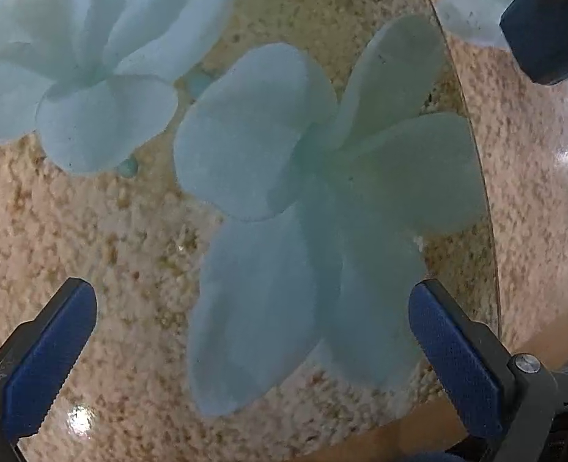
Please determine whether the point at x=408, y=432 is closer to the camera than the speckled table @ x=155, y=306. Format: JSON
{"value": false}

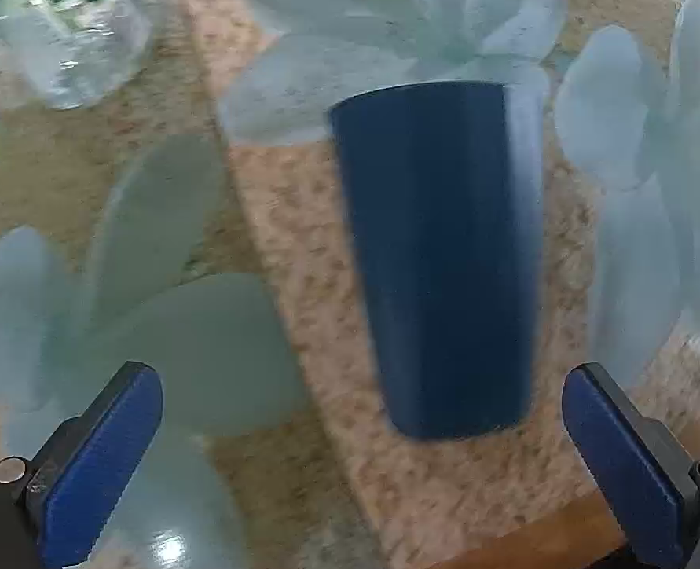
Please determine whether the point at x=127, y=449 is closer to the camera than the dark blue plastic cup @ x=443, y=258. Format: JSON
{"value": true}

